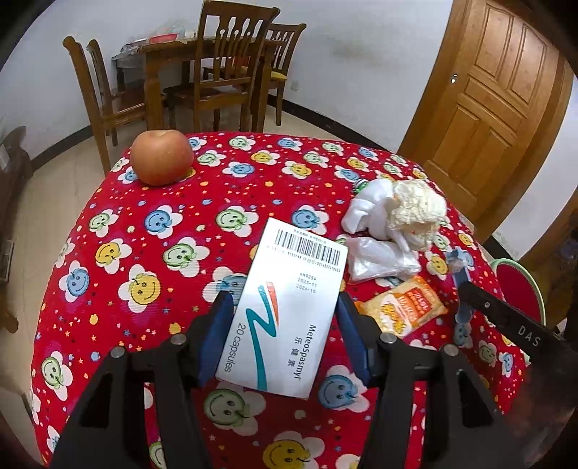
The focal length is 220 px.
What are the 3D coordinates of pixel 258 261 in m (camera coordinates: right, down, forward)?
(-0.014, 0.011, 0.109)

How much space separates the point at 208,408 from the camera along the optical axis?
0.102 meters

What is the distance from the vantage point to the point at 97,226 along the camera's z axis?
0.168m

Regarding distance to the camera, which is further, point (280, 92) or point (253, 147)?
point (280, 92)

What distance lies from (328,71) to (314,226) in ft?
6.161

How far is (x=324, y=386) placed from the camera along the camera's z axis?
0.123 meters

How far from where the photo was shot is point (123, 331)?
11.9 cm

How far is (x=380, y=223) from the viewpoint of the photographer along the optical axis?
181 millimetres

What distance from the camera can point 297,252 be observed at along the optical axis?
4.54 inches

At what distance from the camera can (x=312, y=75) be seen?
1.564m

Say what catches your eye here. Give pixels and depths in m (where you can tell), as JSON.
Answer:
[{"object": "white medicine box", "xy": [289, 289], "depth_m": 0.108}, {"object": "apple", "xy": [162, 157], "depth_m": 0.196}, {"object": "red smiley-flower tablecloth", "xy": [145, 224], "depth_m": 0.183}, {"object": "wooden door", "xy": [499, 94]}]

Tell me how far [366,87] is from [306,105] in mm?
623

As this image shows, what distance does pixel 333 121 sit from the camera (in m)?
1.693

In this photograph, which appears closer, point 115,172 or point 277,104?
point 115,172

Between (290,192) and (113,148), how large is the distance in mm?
1811

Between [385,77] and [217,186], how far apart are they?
1667 mm

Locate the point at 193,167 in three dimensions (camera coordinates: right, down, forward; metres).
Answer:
(-0.118, -0.090, 0.254)

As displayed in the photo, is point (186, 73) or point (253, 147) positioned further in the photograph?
point (186, 73)
